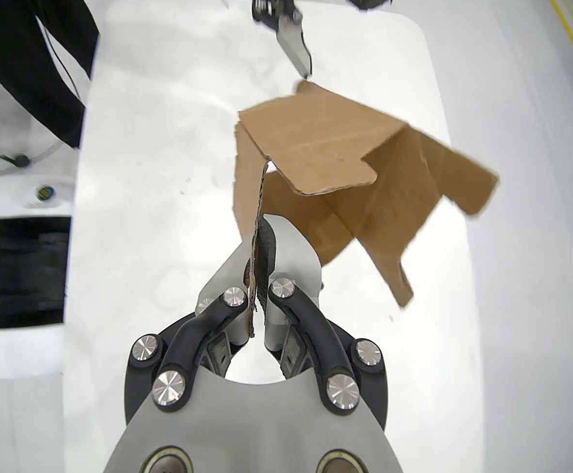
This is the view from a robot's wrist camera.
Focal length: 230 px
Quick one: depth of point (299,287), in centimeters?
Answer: Approximately 9 cm.
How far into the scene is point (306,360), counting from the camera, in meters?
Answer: It's 0.07 m away.
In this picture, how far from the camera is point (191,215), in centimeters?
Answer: Somewhere near 32 cm.
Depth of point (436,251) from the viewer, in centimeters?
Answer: That's 37 cm.
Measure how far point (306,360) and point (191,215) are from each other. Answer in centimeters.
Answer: Straight line: 29 cm.
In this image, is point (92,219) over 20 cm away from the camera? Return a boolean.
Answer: True
